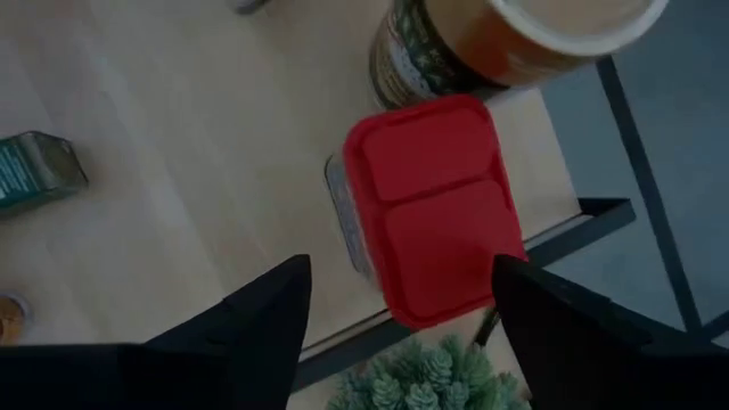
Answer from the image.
the red tin near (x=433, y=211) z distance from camera (cm):
10.7
camera-to-pixel (x=13, y=235) distance (cm):
28.1
pixel (x=279, y=40) camera depth (cm):
17.5
estimated 3D distance, pixel (x=46, y=277) to the red tin near (x=433, y=211) (cm):
32.9
pixel (x=335, y=144) camera distance (cm):
18.2
